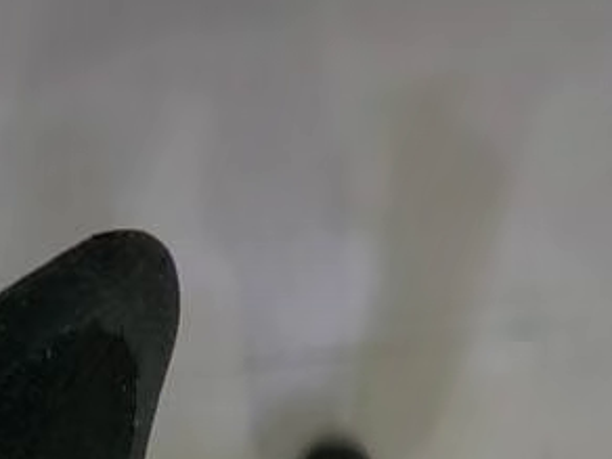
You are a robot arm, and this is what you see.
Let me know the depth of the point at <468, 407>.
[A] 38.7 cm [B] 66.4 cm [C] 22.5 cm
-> [B]
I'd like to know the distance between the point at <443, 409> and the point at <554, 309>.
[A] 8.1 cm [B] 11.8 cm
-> [B]
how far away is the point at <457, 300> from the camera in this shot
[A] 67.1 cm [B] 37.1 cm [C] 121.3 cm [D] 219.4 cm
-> [A]
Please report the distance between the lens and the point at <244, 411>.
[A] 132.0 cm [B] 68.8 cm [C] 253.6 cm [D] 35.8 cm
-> [B]
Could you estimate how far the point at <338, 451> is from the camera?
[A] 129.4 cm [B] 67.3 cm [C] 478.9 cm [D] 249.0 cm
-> [B]
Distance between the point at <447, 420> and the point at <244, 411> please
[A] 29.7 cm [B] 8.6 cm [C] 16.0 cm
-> [C]
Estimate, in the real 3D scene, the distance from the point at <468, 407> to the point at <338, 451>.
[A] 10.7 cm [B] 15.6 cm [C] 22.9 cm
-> [A]
